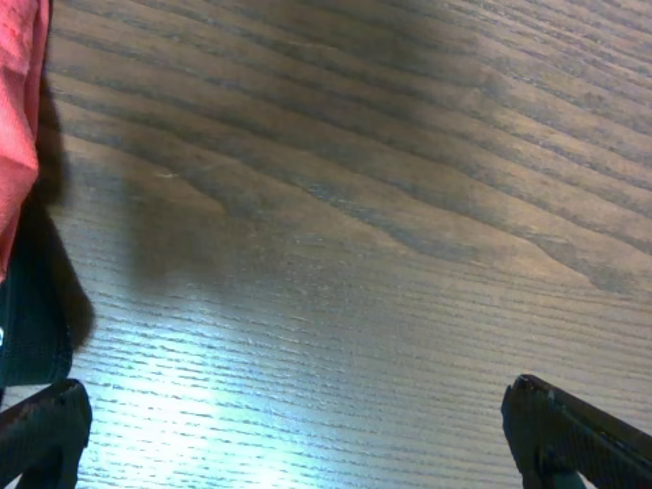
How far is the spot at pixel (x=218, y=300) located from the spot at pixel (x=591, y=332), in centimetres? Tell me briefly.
Estimated: 16.3 centimetres.

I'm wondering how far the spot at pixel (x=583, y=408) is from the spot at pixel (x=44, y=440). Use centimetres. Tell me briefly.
approx 9.5 centimetres

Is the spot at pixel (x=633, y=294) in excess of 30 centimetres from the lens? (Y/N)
N

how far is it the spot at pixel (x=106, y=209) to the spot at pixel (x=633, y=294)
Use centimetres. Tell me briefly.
Best guess: 22.6 centimetres.

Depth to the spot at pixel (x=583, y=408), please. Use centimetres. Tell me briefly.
Depth: 7.8 centimetres.

